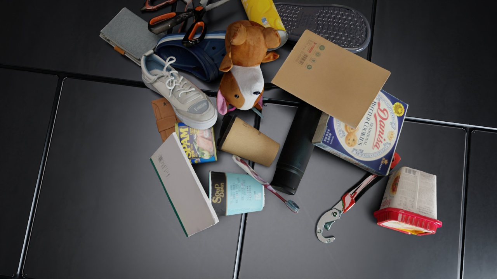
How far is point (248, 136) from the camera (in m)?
0.77
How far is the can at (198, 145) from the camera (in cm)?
80.4
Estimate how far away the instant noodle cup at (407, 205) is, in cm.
77.9
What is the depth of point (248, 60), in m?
0.69
